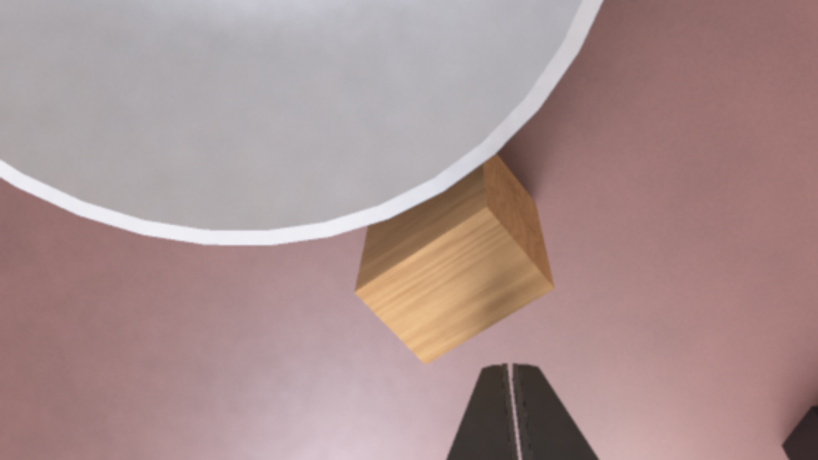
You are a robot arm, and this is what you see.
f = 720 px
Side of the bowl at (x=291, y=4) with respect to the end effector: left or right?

left

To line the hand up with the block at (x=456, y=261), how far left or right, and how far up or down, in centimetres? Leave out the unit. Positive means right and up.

[-1.1, 2.9]

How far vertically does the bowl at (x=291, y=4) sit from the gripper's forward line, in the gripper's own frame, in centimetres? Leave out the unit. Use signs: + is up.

7.0

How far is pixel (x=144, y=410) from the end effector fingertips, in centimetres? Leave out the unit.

10.3

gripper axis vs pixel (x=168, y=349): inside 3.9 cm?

nope

